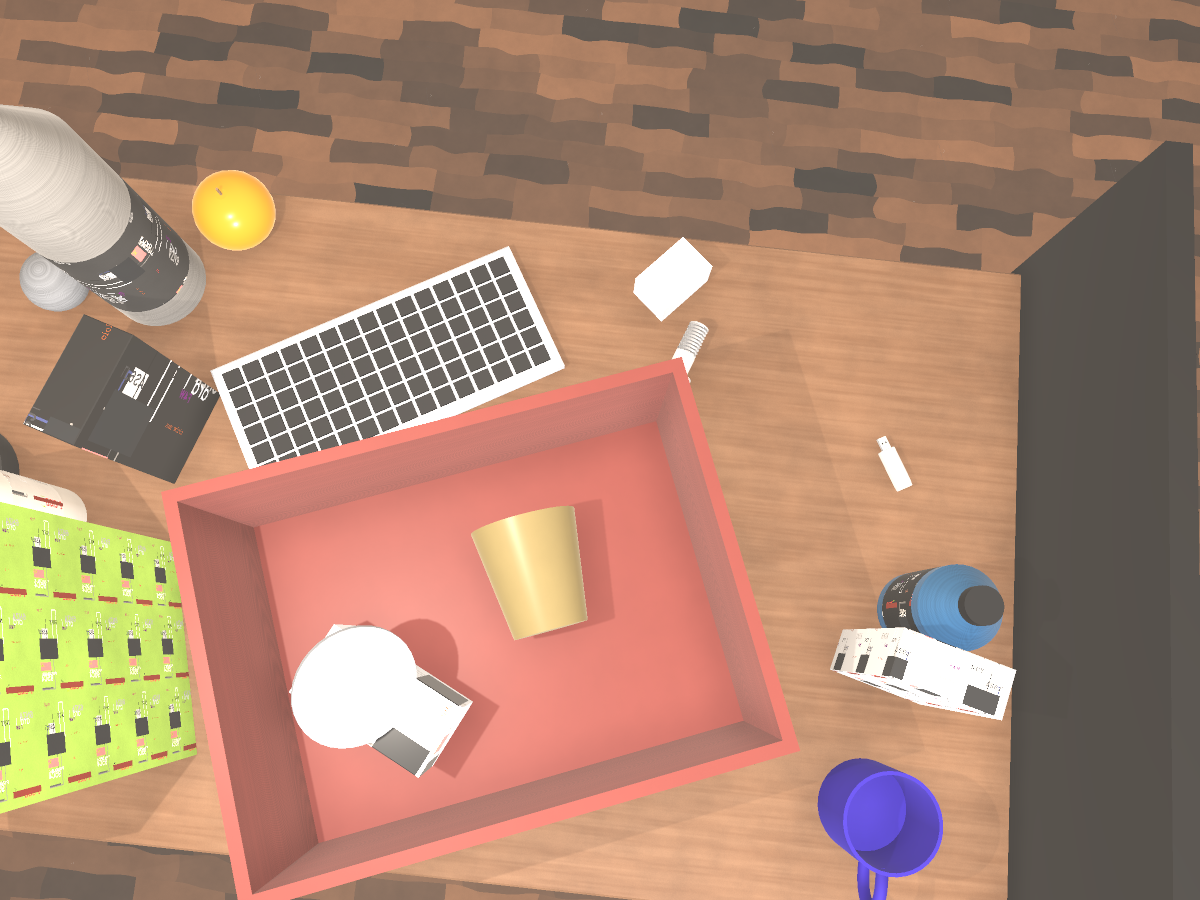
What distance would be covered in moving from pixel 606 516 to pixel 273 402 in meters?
0.32

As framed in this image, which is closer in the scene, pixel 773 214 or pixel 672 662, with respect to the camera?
pixel 672 662

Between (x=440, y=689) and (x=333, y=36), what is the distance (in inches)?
57.34

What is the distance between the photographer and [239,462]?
2.883ft

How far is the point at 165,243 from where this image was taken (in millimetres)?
823

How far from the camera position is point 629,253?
0.93 metres

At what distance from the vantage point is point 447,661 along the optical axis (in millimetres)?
844

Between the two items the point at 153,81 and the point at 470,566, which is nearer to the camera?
the point at 470,566

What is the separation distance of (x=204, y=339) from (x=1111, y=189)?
2.643 ft

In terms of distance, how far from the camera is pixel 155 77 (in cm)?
177.7

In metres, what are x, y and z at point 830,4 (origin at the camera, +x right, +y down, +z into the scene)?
(0.443, -0.857, 1.833)

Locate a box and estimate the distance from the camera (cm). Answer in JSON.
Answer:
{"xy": [123, 401], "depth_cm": 73.9}

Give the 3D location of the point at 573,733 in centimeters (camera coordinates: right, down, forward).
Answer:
(-2.3, 24.8, 83.4)

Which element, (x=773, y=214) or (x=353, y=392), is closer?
(x=353, y=392)

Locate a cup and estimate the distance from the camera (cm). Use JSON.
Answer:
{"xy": [535, 569], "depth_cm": 77.7}

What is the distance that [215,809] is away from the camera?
0.82 m

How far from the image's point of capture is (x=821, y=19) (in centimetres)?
182.6

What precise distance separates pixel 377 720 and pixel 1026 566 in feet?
1.88

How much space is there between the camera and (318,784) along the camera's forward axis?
0.82m
